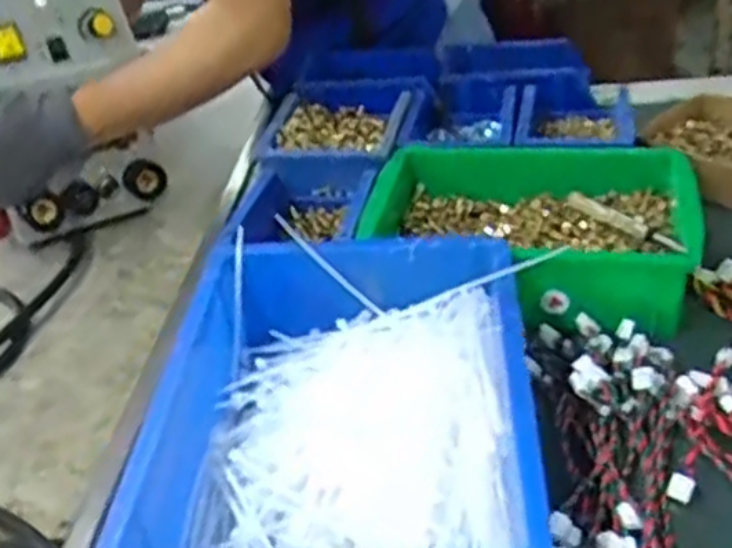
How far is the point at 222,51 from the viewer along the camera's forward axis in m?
0.92

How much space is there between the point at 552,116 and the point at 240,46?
1.055 feet

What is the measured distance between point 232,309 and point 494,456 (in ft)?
0.72

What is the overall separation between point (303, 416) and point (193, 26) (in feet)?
1.65

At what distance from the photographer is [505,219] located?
0.78 metres

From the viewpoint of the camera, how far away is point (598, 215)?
721mm

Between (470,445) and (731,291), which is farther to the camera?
(731,291)

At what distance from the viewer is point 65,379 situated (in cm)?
69.6

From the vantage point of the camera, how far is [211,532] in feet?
1.66

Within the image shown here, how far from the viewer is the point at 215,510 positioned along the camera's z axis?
514mm

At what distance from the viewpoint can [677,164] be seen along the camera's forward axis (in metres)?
0.70

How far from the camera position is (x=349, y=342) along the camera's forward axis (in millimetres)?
596

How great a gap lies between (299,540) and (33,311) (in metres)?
0.40

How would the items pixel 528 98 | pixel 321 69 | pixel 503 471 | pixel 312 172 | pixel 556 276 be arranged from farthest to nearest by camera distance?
1. pixel 321 69
2. pixel 528 98
3. pixel 312 172
4. pixel 556 276
5. pixel 503 471

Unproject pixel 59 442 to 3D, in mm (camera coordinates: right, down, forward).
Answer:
(-213, 118, 633)

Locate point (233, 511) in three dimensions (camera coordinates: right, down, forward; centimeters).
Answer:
(-7.5, 13.5, 51.0)

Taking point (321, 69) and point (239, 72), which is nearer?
point (239, 72)

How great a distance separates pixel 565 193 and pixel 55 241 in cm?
47.9

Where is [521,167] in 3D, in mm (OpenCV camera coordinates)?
(134, -91, 772)

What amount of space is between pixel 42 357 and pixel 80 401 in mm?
69

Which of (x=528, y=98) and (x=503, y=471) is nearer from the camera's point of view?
(x=503, y=471)

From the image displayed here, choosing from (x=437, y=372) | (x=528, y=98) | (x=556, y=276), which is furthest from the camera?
(x=528, y=98)

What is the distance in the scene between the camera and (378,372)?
1.856 feet
